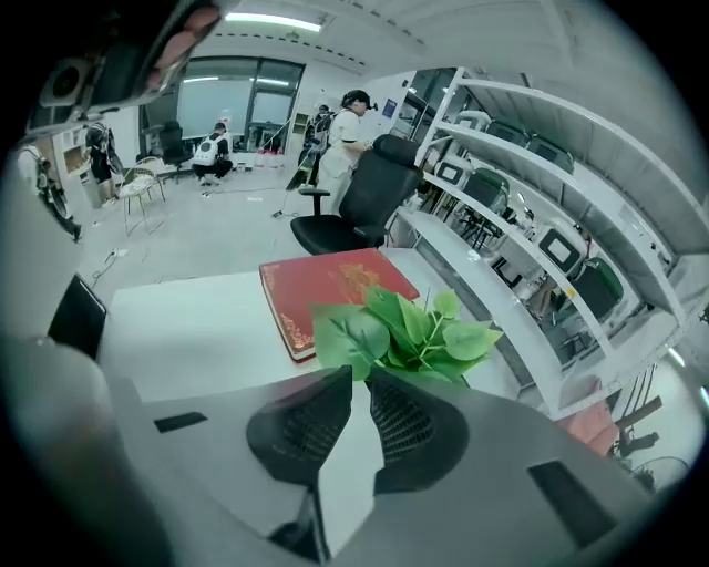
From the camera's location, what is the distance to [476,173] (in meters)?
0.906

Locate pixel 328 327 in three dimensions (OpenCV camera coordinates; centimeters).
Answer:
(-2.6, 3.9, 14.6)

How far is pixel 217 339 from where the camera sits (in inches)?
8.11

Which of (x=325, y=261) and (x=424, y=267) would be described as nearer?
(x=325, y=261)

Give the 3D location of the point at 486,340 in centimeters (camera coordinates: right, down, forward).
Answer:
(13.0, 5.7, 13.8)

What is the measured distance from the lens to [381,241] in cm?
113.2

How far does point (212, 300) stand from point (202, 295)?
0.083 feet

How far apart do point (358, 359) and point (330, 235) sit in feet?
3.443

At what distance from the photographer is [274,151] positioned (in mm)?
2908

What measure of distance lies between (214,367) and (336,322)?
204 millimetres

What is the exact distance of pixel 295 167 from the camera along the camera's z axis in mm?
3052

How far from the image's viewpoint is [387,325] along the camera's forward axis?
0.152m

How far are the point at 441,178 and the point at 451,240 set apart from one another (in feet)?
1.788

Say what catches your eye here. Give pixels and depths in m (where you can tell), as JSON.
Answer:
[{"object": "red book", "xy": [327, 281], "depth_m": 0.296}, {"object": "plant", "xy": [410, 327]}]

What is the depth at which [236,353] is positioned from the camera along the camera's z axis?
0.205 meters

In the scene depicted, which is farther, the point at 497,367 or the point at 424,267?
the point at 424,267

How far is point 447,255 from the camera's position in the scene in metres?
1.118

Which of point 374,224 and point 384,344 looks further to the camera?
point 374,224
